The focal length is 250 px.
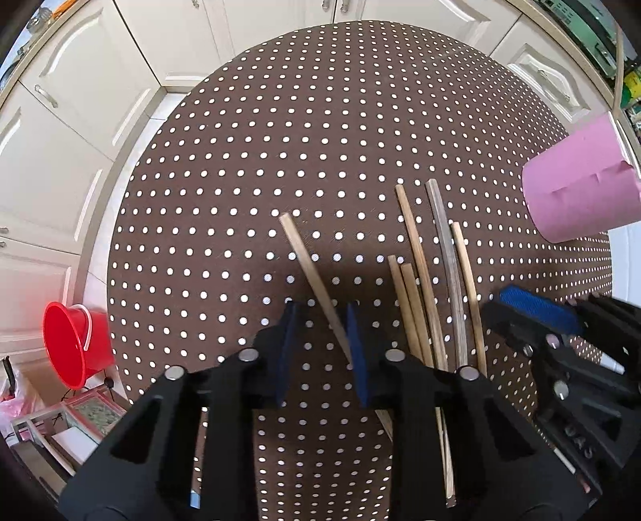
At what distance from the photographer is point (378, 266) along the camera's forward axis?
129mm

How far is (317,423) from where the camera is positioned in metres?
0.11

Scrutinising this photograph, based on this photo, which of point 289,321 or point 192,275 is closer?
point 289,321

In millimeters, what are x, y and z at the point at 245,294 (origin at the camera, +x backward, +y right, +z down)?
(-122, -40, 24)

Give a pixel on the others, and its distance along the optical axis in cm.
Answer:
[428,291], 12.5 cm

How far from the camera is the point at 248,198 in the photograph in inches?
5.09

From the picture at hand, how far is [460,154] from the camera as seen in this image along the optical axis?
145 millimetres

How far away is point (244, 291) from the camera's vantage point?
0.12m

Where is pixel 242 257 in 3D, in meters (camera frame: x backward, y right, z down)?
(-0.124, -0.041, 0.005)

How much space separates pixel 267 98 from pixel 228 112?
1.10 inches

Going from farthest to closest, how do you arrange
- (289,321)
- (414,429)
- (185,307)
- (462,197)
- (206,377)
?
(462,197)
(185,307)
(289,321)
(206,377)
(414,429)

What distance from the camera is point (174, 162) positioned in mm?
129

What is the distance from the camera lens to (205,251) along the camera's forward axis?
0.12 metres

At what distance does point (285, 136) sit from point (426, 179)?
89 millimetres

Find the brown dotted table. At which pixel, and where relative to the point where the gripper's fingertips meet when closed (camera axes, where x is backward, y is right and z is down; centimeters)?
(321,120), offset (-0.9, 0.0, -11.4)

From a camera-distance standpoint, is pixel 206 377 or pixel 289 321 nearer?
pixel 206 377

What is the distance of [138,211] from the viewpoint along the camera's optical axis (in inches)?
4.82

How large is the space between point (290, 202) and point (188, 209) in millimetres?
60

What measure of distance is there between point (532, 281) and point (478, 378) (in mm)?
135

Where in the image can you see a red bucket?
(72, 345)
